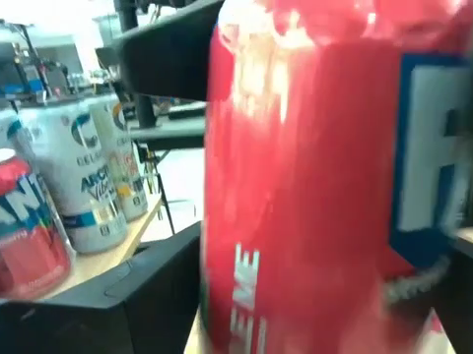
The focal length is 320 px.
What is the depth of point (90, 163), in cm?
30.9
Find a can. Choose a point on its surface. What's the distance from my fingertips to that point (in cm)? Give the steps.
Where the fingertips would meet: at (313, 235), depth ≈ 11.0 cm
Can: at (58, 123), depth ≈ 28.4 cm
Forward = object depth - fingertip depth = 28.4 - 11.0 = 17.4 cm
Right of the fingertips ≈ -21.2 cm
Down from the fingertips ≈ -7.0 cm
Straight-line distance = √(forward² + right² + down²) = √(17.4² + (-21.2)² + (-7.0)²) = 28.3 cm
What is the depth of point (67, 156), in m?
0.294
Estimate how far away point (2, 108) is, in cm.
29.6
